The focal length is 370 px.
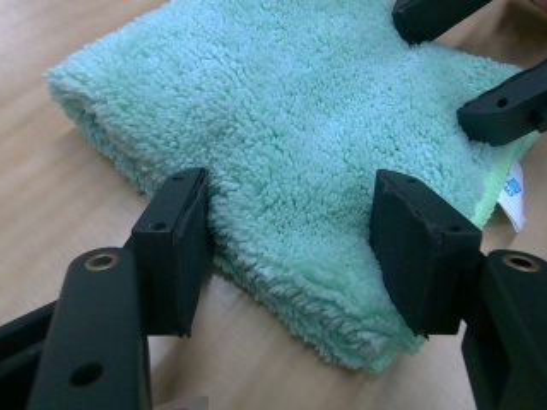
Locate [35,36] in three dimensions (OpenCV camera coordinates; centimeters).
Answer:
(-9.0, -6.4, 13.8)

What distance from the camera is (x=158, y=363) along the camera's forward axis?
9.3 cm

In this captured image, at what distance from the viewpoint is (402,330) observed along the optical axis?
3.23 inches

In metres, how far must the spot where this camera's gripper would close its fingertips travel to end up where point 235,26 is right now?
0.050

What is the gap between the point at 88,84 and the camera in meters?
0.094

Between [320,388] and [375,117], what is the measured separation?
0.251 ft

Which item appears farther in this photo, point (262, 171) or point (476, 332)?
point (262, 171)

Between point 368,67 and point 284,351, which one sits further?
point 368,67

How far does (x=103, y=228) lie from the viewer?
0.353 ft

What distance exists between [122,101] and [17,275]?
0.055m

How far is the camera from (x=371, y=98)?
11.2 cm

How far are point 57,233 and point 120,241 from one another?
1.8 cm

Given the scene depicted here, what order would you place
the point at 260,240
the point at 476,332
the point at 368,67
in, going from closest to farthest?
1. the point at 476,332
2. the point at 260,240
3. the point at 368,67

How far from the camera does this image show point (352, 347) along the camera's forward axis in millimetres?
84

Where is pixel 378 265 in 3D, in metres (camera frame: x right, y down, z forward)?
(0.025, 0.014, 0.089)

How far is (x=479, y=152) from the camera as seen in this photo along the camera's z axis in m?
0.115

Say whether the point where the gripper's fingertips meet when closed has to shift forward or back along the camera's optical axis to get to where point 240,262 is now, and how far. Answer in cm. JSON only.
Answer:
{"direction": "back", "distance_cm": 1.9}

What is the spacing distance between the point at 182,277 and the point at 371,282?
0.043 metres

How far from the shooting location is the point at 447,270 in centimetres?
6.9

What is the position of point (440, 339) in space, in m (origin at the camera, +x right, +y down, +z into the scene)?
(0.048, 0.038, 0.106)

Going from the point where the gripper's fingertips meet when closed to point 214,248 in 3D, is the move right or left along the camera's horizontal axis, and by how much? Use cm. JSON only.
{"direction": "left", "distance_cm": 1.8}

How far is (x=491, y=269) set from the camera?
0.064m

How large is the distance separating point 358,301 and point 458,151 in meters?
0.058

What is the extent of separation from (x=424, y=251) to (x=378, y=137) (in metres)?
0.044

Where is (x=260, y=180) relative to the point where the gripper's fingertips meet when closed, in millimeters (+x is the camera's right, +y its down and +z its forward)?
(-6, -2, -16)

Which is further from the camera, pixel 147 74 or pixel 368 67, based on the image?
pixel 368 67

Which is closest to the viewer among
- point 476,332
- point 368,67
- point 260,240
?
point 476,332
